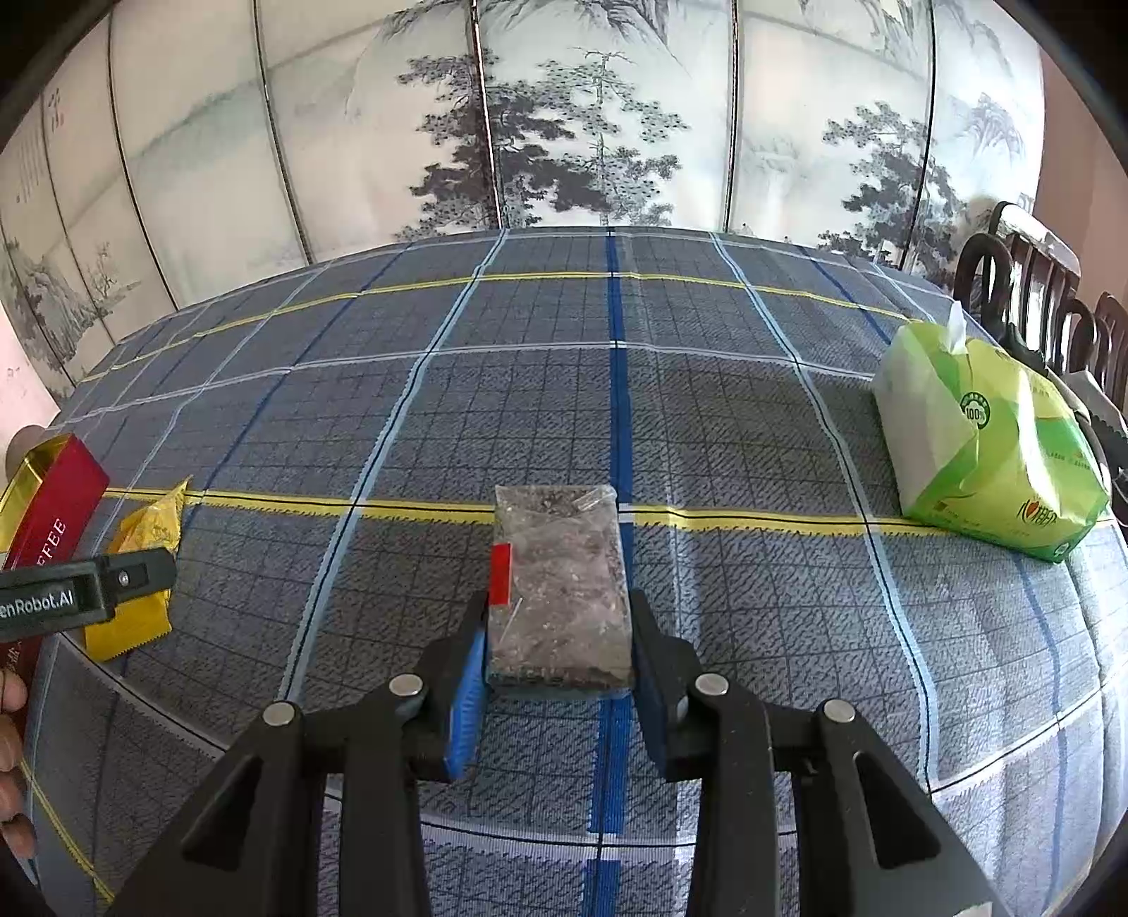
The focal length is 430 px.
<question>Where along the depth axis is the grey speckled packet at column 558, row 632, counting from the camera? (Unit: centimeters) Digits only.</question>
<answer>9.6</answer>
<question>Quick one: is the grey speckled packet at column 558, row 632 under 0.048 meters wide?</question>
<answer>Yep</answer>
